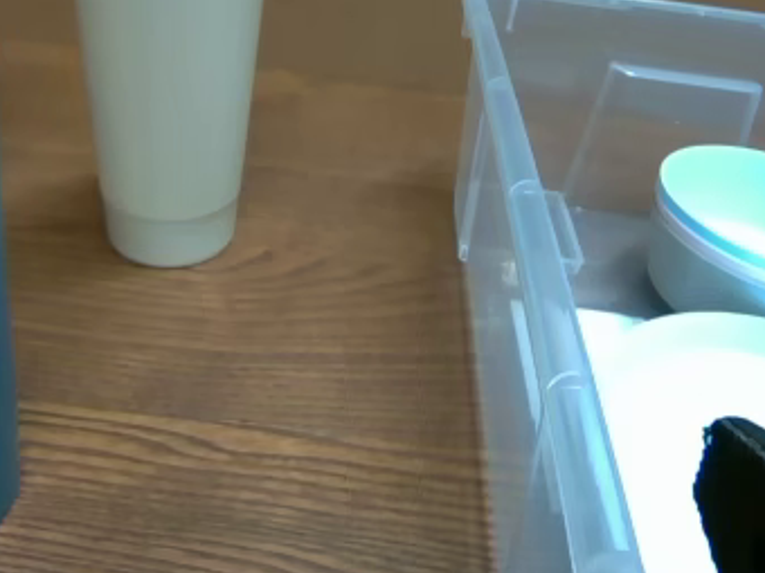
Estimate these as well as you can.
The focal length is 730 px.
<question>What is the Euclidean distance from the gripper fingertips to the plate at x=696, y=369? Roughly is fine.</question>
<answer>approx. 28 cm</answer>
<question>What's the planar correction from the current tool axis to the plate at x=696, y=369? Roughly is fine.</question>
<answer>right 15 cm; down 14 cm</answer>
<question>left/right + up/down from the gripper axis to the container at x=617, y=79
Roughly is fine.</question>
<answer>right 16 cm; down 6 cm</answer>
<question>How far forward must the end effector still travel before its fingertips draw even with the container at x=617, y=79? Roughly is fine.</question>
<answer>approx. 34 cm</answer>
